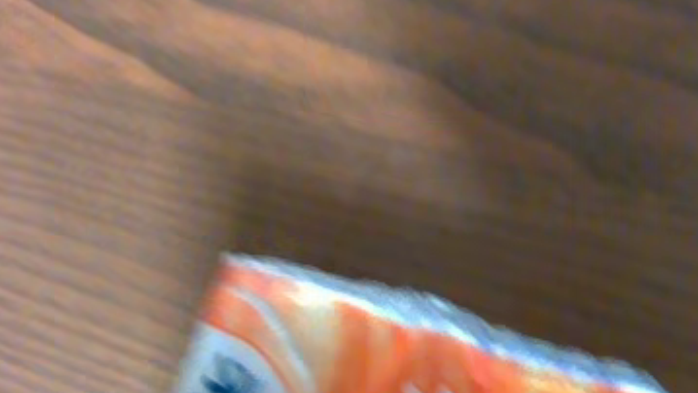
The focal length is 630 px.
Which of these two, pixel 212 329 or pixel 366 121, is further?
pixel 366 121

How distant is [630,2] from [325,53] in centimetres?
6.3

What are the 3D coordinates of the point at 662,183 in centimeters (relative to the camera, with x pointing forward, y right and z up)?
(11.1, 5.8, 0.2)

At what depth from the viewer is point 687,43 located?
0.380ft

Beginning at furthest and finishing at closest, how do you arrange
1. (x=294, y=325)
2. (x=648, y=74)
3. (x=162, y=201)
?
(x=162, y=201) > (x=648, y=74) > (x=294, y=325)

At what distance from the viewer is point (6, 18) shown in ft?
0.519

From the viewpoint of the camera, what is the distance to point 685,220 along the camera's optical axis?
0.108 meters

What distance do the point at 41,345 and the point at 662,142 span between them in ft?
0.425

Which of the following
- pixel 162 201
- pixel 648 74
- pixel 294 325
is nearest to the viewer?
pixel 294 325

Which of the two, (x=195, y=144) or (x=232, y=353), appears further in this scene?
(x=195, y=144)

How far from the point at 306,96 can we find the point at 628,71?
0.065m

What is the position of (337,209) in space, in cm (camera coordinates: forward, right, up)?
(12.6, -0.2, -0.3)

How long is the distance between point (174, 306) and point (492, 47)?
0.270 ft

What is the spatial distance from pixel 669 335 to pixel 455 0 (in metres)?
0.078

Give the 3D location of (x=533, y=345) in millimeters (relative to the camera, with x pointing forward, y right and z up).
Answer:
(110, 33, -27)

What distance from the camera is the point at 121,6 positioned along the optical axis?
0.151m

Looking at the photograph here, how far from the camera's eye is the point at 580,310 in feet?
0.360

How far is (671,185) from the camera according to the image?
0.362ft

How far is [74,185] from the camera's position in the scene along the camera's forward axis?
14.3 cm

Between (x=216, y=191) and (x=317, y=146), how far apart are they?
2.3 centimetres

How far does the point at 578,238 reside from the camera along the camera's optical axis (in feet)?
0.370

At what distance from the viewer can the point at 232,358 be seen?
89 millimetres
